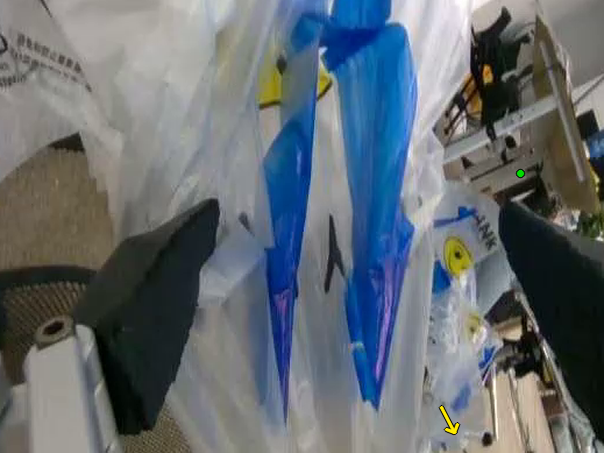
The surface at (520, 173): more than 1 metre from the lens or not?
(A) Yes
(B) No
A
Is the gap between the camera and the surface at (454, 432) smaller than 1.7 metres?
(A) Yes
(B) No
A
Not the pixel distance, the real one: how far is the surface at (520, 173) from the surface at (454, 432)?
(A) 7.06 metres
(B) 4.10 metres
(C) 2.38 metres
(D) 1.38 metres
C
